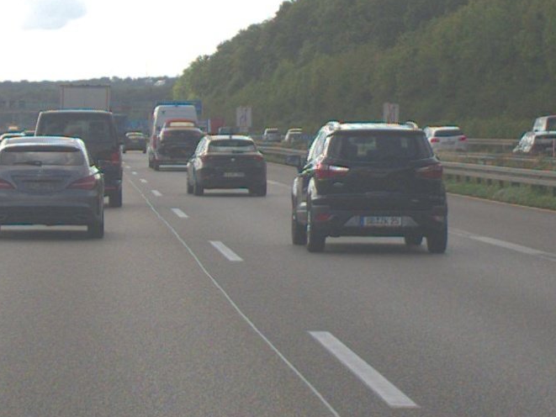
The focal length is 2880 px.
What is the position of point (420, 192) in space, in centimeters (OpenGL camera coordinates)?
(171, 20, -3476)

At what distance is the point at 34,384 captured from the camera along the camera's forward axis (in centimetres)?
1699

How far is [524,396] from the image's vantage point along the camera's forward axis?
1669 centimetres

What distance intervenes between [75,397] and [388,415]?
6.14 feet

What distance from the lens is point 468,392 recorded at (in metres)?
16.6

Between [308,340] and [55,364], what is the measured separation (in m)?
2.62

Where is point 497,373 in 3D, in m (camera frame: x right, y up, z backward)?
(1.37, -1.02, -18.06)

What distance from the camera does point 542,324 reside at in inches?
889

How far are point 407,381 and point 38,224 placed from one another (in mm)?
21892

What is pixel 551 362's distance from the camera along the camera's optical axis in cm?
1897

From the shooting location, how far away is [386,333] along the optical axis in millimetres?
21475

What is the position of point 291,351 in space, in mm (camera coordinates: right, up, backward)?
(92, -962, -19491)

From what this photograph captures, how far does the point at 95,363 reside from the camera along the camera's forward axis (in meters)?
18.5

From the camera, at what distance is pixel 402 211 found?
34.7 m

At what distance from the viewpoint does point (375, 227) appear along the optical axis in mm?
35834
